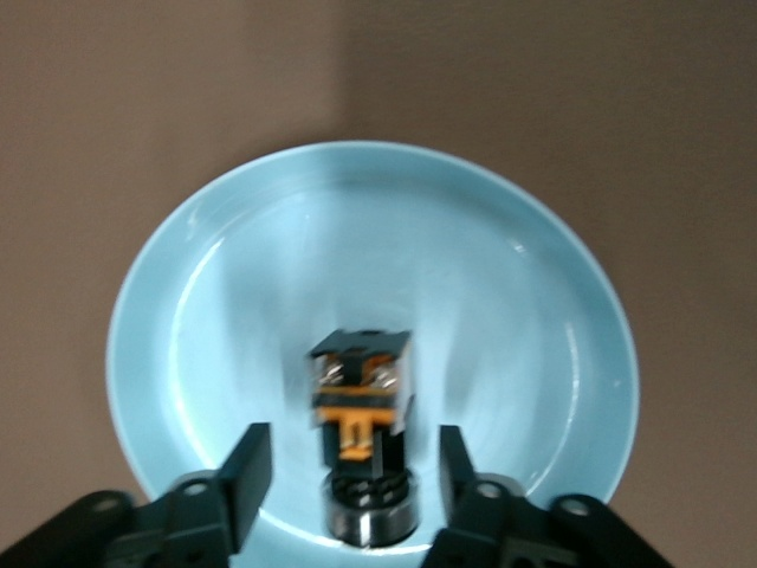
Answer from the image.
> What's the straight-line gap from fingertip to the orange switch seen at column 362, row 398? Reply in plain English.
0.04m.
